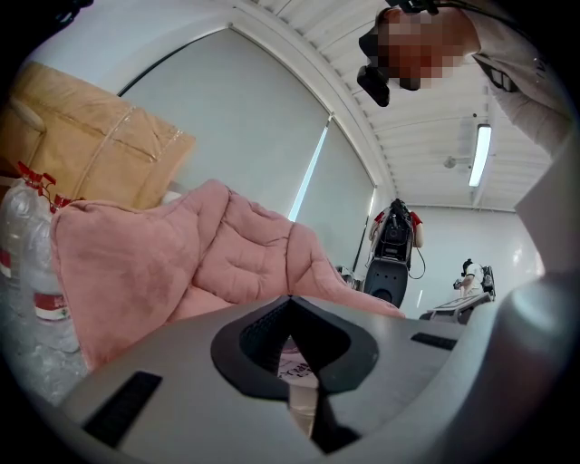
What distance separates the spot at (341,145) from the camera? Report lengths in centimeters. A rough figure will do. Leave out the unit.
166

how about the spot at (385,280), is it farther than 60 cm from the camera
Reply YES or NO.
YES

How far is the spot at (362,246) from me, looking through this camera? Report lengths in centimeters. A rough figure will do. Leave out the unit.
231

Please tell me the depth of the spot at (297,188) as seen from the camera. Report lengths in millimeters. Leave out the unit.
1240

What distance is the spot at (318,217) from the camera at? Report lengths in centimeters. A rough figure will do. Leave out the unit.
146

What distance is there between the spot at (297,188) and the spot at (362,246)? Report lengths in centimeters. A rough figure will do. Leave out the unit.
179

